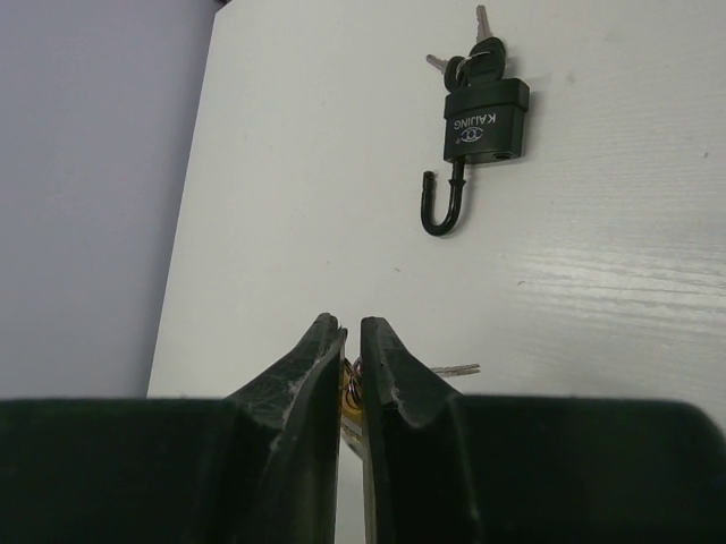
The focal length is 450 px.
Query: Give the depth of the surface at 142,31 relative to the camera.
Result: Roughly 27.7 inches
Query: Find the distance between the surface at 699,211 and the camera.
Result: Roughly 8.7 inches
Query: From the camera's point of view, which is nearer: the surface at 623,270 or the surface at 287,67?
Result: The surface at 623,270
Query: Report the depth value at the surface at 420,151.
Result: Roughly 14.3 inches
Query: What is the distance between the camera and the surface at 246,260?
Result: Roughly 21.6 inches
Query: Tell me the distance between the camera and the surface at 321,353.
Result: Roughly 4.2 inches
